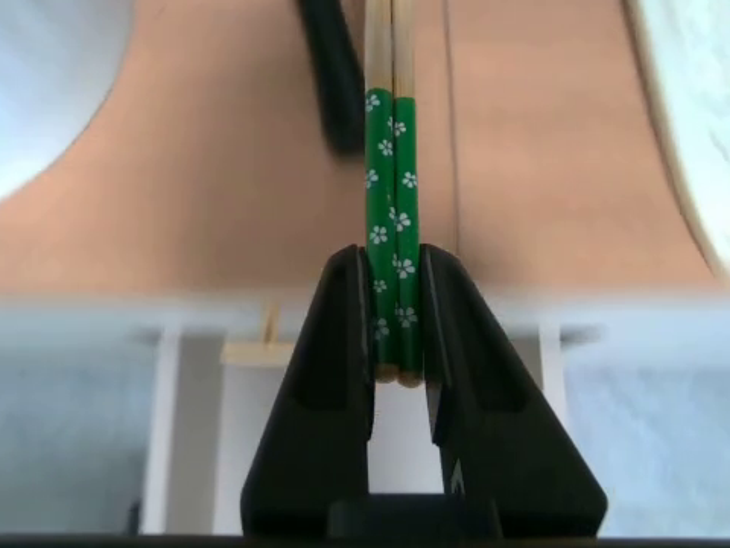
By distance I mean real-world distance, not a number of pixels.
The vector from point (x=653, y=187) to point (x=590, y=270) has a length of 0.040 m.
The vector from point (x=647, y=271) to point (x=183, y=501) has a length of 0.439 m.
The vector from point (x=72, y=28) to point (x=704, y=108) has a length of 0.230 m.
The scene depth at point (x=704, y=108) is 0.174 m.
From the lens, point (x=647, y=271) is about 0.160 m away.
